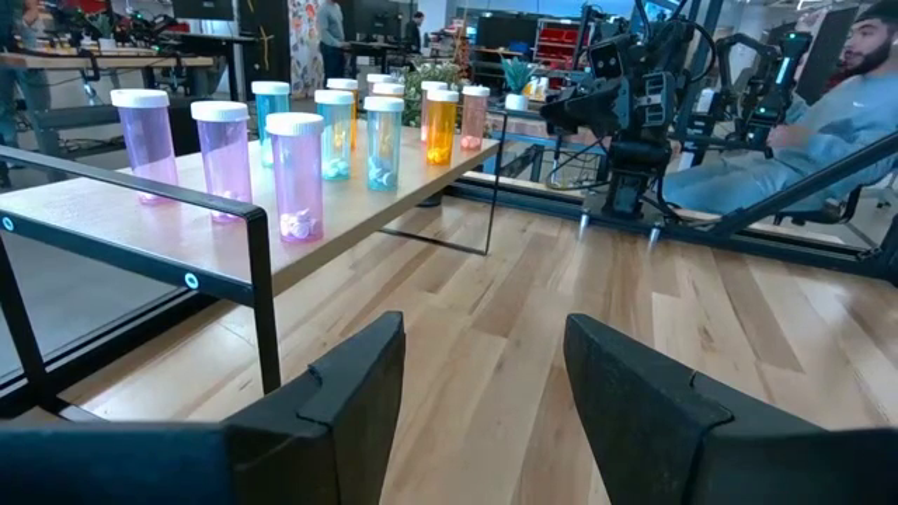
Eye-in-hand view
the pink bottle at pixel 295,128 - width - 2cm.
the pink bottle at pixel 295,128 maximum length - 6cm.
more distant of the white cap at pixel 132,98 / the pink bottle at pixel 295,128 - The white cap.
